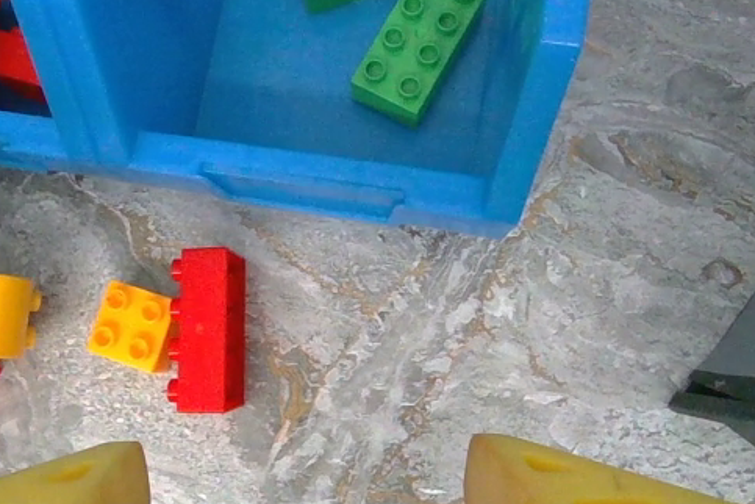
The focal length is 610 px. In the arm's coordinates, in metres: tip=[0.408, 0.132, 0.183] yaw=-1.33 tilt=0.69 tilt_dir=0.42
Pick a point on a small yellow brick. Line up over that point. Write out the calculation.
Small yellow brick: at (130, 331)
Going straight down, the gripper lands at: (364, 414)
Offset right in the image ≈ -0.093 m
Offset up in the image ≈ 0.035 m
Image right, in the arm's axes = (cos(yaw), sin(yaw)) = (cos(-1.33), sin(-1.33)) = (0.238, -0.971)
Image up, in the arm's axes = (-sin(yaw), cos(yaw)) = (0.971, 0.238)
Move = offset right · image right + offset up · image up = -0.093 · (0.238, -0.971) + 0.035 · (0.971, 0.238) = (0.012, 0.099) m
New position = tip + move = (0.408, 0.132) + (0.012, 0.099) = (0.420, 0.231) m
Distance to move = √(0.012² + 0.099²) = 0.100 m
Lined up to begin with (within 0.02 m)? 0.100 ≥ 0.02, so no
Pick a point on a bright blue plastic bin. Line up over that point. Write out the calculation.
Bright blue plastic bin: at (189, 71)
Going straight down, the gripper lands at: (364, 414)
Offset right in the image ≈ -0.067 m
Offset up in the image ≈ 0.145 m
Image right, in the arm's axes = (cos(yaw), sin(yaw)) = (cos(-1.33), sin(-1.33)) = (0.238, -0.971)
Image up, in the arm's axes = (-sin(yaw), cos(yaw)) = (0.971, 0.238)
Move = offset right · image right + offset up · image up = -0.067 · (0.238, -0.971) + 0.145 · (0.971, 0.238) = (0.125, 0.100) m
New position = tip + move = (0.408, 0.132) + (0.125, 0.100) = (0.533, 0.232) m
Distance to move = √(0.125² + 0.100²) = 0.160 m
Lined up to begin with (within 0.02 m)? 0.160 ≥ 0.02, so no
